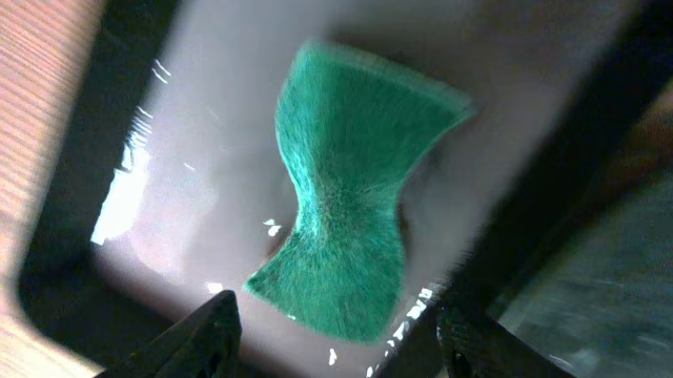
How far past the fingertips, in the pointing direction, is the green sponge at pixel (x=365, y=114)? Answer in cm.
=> 5.5
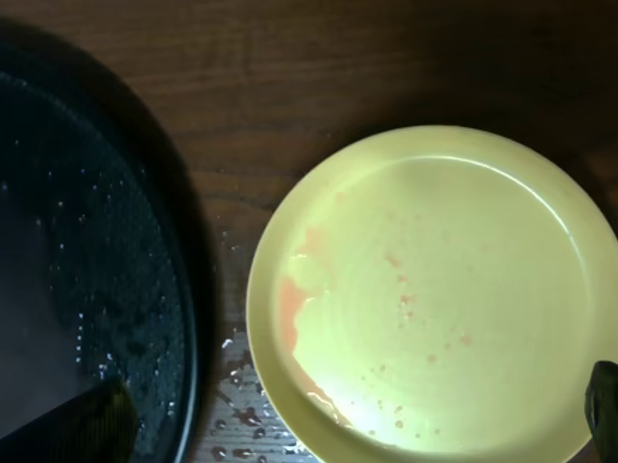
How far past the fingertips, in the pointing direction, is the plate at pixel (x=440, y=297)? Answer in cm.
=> 13.8
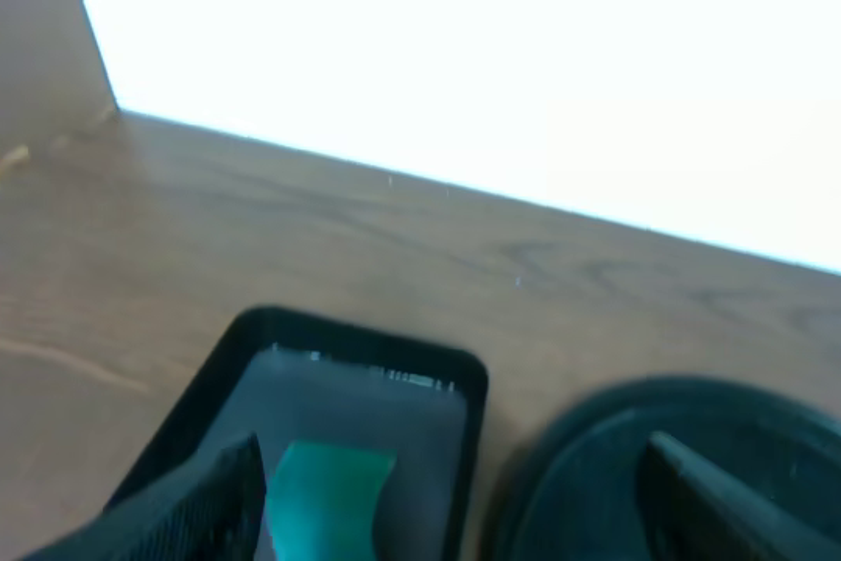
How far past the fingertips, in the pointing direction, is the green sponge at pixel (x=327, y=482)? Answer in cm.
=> 14.2
